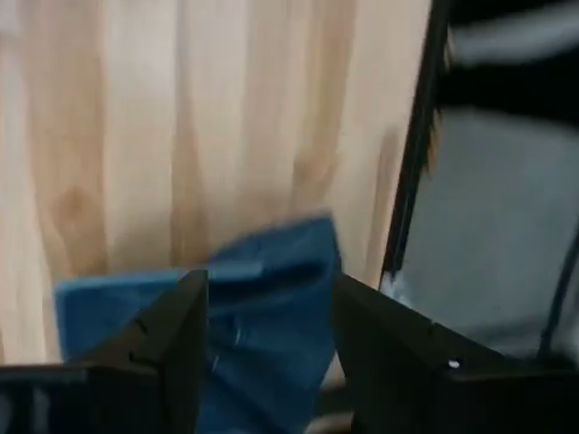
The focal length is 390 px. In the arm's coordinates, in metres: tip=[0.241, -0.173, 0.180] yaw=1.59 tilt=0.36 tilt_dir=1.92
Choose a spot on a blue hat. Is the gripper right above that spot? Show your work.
Blue hat: pixel (264, 283)
Spot straight below the gripper: (169, 193)
Gap right in the image ≈ 0.048 m
Gap up in the image ≈ -0.052 m
Image right, in the arm's axes = (cos(yaw), sin(yaw)) = (cos(1.59), sin(1.59)) = (-0.019, 1.000)
Image up, in the arm's axes = (-sin(yaw), cos(yaw)) = (-1.000, -0.019)
Move = gap right * image right + gap up * image up = 0.048 * (-0.019, 1.000) + (-0.052) * (-1.000, -0.019) = (0.051, 0.049) m
Goal = tip + move = (0.241, -0.173) + (0.051, 0.049) = (0.292, -0.124) m
Length of the move = sqrt(0.051^2 + 0.049^2) = 0.071 m
Lined up (within 0.02 m)? 0.071 >= 0.02, so no
